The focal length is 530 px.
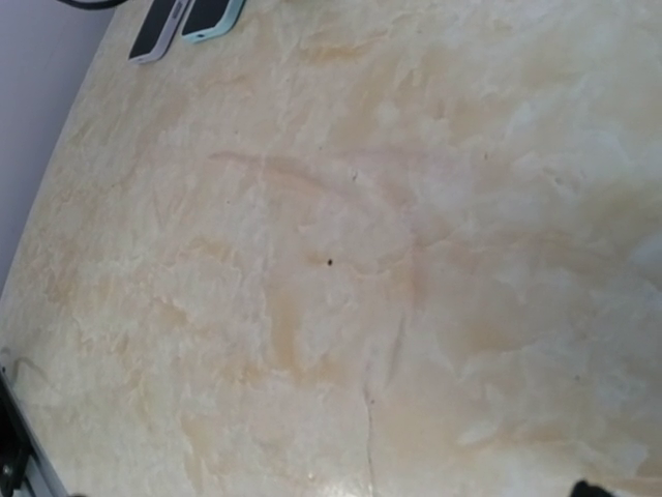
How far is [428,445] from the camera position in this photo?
0.20 metres

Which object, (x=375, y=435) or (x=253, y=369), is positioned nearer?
(x=375, y=435)

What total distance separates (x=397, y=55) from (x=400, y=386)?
0.17m

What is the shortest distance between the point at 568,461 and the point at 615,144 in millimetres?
119

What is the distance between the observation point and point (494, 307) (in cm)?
20.3

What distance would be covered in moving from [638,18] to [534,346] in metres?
0.14

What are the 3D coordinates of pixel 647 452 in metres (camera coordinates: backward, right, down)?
(-0.151, 0.105, 0.067)

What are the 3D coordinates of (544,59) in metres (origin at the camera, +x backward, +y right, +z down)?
(-0.217, 0.097, -0.084)

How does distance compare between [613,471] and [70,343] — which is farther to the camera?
[70,343]

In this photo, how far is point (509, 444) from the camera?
18.2cm

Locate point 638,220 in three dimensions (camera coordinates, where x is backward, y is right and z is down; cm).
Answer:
(-17.4, 11.3, -1.0)

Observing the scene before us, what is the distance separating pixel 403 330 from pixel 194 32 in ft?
1.11

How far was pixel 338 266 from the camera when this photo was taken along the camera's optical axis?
26.3 centimetres

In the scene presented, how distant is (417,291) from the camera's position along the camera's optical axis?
0.23 metres

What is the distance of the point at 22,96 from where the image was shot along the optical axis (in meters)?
0.66

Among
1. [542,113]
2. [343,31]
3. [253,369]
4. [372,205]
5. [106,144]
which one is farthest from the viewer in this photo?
[106,144]

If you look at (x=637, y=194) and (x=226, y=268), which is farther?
(x=226, y=268)

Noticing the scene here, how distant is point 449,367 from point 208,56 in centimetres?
34.1

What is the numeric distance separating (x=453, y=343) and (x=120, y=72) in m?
0.52

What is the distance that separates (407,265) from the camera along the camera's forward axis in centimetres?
23.6

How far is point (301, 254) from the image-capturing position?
0.931ft

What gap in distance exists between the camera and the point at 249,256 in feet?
1.02

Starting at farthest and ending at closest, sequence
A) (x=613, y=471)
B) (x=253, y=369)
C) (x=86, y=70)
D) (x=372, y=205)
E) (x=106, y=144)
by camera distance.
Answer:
(x=86, y=70)
(x=106, y=144)
(x=253, y=369)
(x=372, y=205)
(x=613, y=471)
